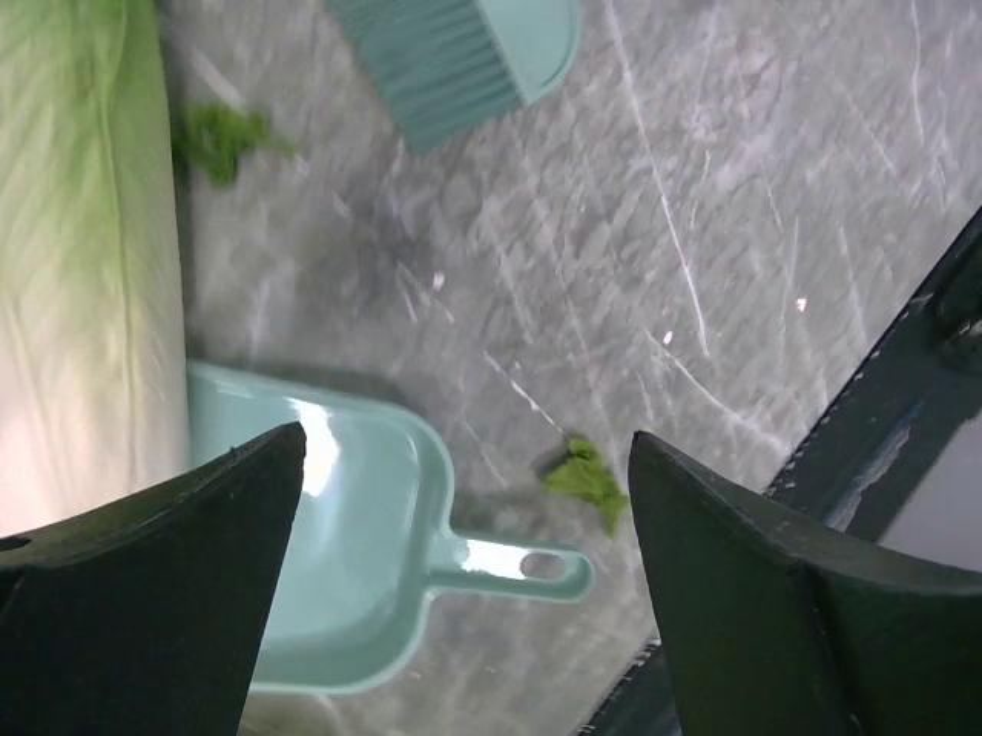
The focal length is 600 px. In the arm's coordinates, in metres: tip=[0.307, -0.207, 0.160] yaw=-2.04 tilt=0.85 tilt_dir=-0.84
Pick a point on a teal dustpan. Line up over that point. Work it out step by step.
Teal dustpan: pixel (373, 551)
Spot straight below the gripper: (360, 378)
Error right in the image: about 0.006 m
Error up in the image: about -0.089 m
Image right, in the arm's axes = (cos(yaw), sin(yaw)) = (cos(-2.04), sin(-2.04)) = (-0.452, -0.892)
Image up, in the arm's axes = (-sin(yaw), cos(yaw)) = (0.892, -0.452)
Move = error right * image right + error up * image up = 0.006 * (-0.452, -0.892) + (-0.089) * (0.892, -0.452) = (-0.082, 0.035) m
Goal = tip + move = (0.307, -0.207) + (-0.082, 0.035) = (0.225, -0.172) m
Distance to move = sqrt((-0.082)^2 + 0.035^2) = 0.089 m
Lined up before moving (within 0.02 m)? 0.089 >= 0.02, so no
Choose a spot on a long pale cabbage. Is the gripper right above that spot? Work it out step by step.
Long pale cabbage: pixel (94, 394)
Spot straight below the gripper: (360, 378)
Error right in the image: about -0.097 m
Error up in the image: about 0.005 m, after correcting for the viewing angle (in raw pixels, the point is below the landing spot)
Image right, in the arm's axes = (cos(yaw), sin(yaw)) = (cos(-2.04), sin(-2.04)) = (-0.452, -0.892)
Image up, in the arm's axes = (-sin(yaw), cos(yaw)) = (0.892, -0.452)
Move = error right * image right + error up * image up = -0.097 * (-0.452, -0.892) + 0.005 * (0.892, -0.452) = (0.048, 0.084) m
Goal = tip + move = (0.307, -0.207) + (0.048, 0.084) = (0.355, -0.123) m
Distance to move = sqrt(0.048^2 + 0.084^2) = 0.097 m
Lined up (within 0.02 m)? 0.097 >= 0.02, so no
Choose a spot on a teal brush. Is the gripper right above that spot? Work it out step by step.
Teal brush: pixel (451, 65)
Spot straight below the gripper: (360, 378)
Error right in the image: about 0.044 m
Error up in the image: about 0.148 m
Image right, in the arm's axes = (cos(yaw), sin(yaw)) = (cos(-2.04), sin(-2.04)) = (-0.452, -0.892)
Image up, in the arm's axes = (-sin(yaw), cos(yaw)) = (0.892, -0.452)
Move = error right * image right + error up * image up = 0.044 * (-0.452, -0.892) + 0.148 * (0.892, -0.452) = (0.112, -0.106) m
Goal = tip + move = (0.307, -0.207) + (0.112, -0.106) = (0.419, -0.313) m
Distance to move = sqrt(0.112^2 + (-0.106)^2) = 0.154 m
Lined up (within 0.02 m)? 0.154 >= 0.02, so no
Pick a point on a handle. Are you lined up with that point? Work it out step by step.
Handle: pixel (476, 563)
Spot straight below the gripper: (360, 378)
Error right in the image: about 0.050 m
Error up in the image: about -0.089 m
Image right, in the arm's axes = (cos(yaw), sin(yaw)) = (cos(-2.04), sin(-2.04)) = (-0.452, -0.892)
Image up, in the arm's axes = (-sin(yaw), cos(yaw)) = (0.892, -0.452)
Move = error right * image right + error up * image up = 0.050 * (-0.452, -0.892) + (-0.089) * (0.892, -0.452) = (-0.102, -0.004) m
Goal = tip + move = (0.307, -0.207) + (-0.102, -0.004) = (0.205, -0.211) m
Distance to move = sqrt((-0.102)^2 + (-0.004)^2) = 0.102 m
Lined up (within 0.02 m)? 0.102 >= 0.02, so no
